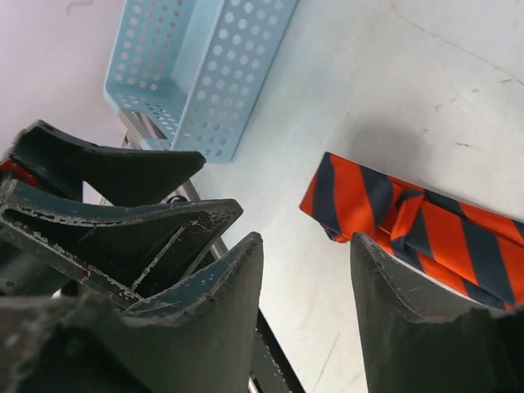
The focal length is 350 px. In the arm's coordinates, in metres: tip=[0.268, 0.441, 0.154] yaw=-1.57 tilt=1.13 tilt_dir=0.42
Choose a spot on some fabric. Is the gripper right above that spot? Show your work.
Fabric: pixel (509, 264)
Going straight down, the gripper lands at: (430, 233)
Error right in the picture ≈ 0.047 m
Error up in the picture ≈ -0.019 m
Picture right, in the arm's axes = (cos(yaw), sin(yaw)) = (cos(-1.57), sin(-1.57)) = (0.001, -1.000)
Picture up, in the arm's axes = (-sin(yaw), cos(yaw)) = (1.000, 0.001)
Move = error right * picture right + error up * picture up = 0.047 * (0.001, -1.000) + (-0.019) * (1.000, 0.001) = (-0.019, -0.047) m
Target = tip + move = (0.268, 0.441) + (-0.019, -0.047) = (0.249, 0.394) m
Distance to move = sqrt((-0.019)^2 + (-0.047)^2) = 0.051 m
Lined up (within 0.02 m)? 0.051 >= 0.02, so no
